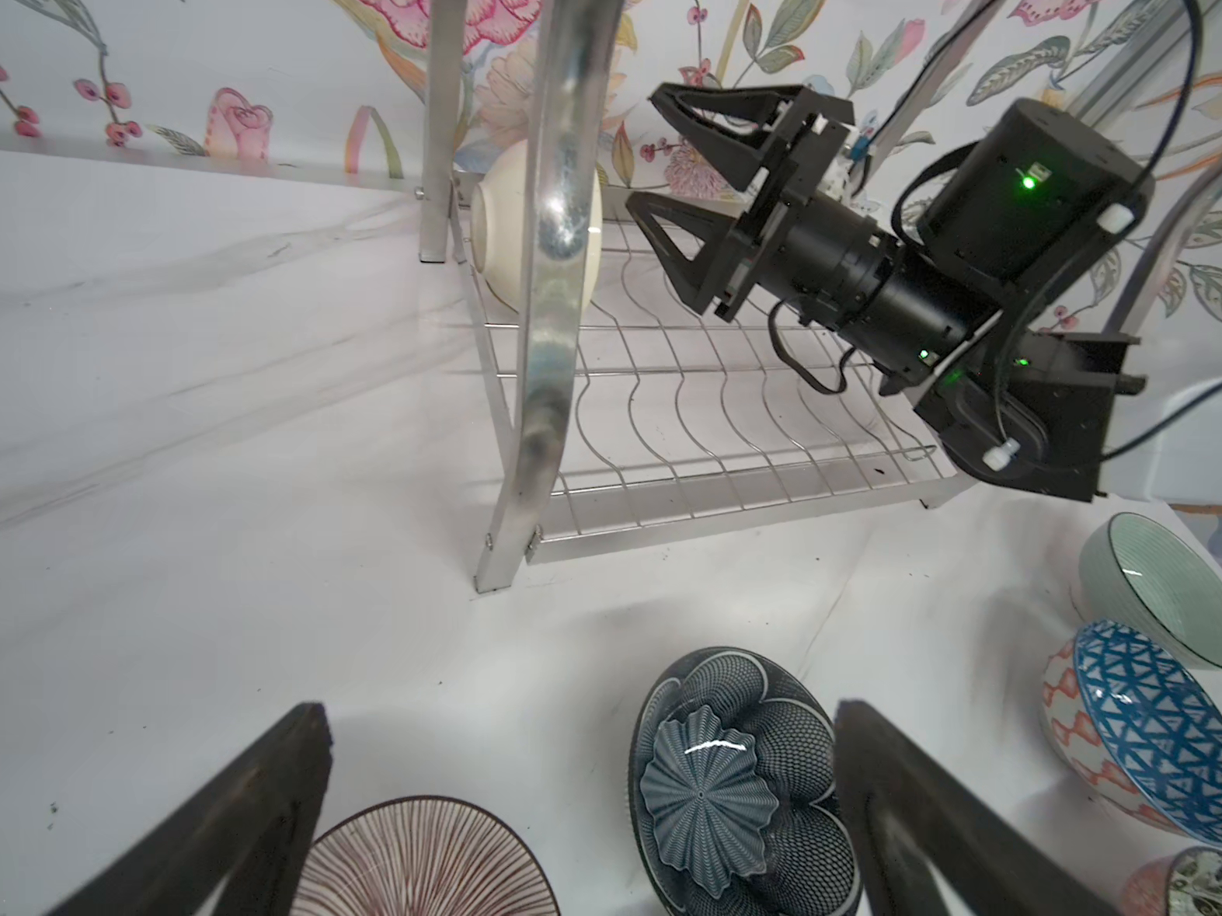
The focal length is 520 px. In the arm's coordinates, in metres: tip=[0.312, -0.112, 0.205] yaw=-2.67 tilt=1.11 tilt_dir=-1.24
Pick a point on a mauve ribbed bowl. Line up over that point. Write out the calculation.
Mauve ribbed bowl: pixel (426, 856)
Where the gripper would land: (468, 807)
Gap right in the picture ~ -0.018 m
Gap up in the picture ~ -0.018 m
Picture right, in the arm's axes = (cos(yaw), sin(yaw)) = (cos(-2.67), sin(-2.67)) = (-0.891, -0.454)
Picture up, in the arm's axes = (-sin(yaw), cos(yaw)) = (0.454, -0.891)
Move = gap right * picture right + gap up * picture up = -0.018 * (-0.891, -0.454) + (-0.018) * (0.454, -0.891) = (0.008, 0.024) m
Goal = tip + move = (0.312, -0.112) + (0.008, 0.024) = (0.320, -0.088) m
Length of the move = sqrt(0.008**2 + 0.024**2) = 0.025 m
Lined up before moving (within 0.02 m)? 0.025 >= 0.02, so no
